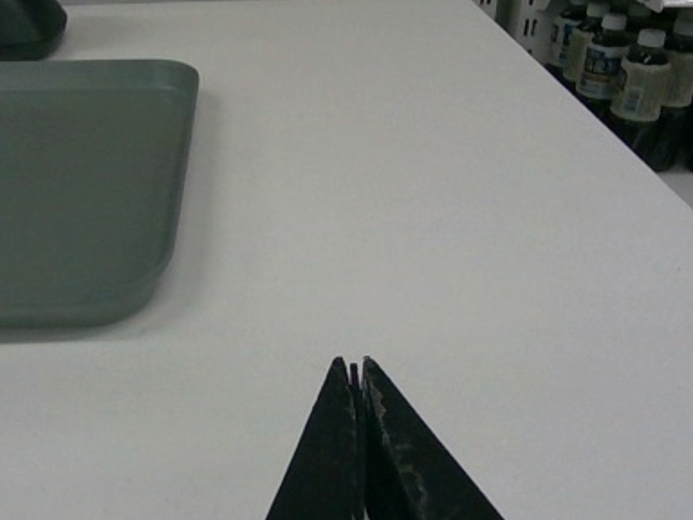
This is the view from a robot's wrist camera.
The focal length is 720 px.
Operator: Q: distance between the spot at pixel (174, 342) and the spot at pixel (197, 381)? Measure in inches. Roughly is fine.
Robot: 1 inch
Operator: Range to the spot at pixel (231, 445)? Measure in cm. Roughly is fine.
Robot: 22 centimetres
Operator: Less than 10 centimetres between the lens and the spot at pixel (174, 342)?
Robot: nope
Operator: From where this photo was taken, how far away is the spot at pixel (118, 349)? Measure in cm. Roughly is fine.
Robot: 26 centimetres
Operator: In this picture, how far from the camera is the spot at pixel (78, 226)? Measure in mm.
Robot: 324 millimetres
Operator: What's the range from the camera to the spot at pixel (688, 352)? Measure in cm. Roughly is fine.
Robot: 27 centimetres
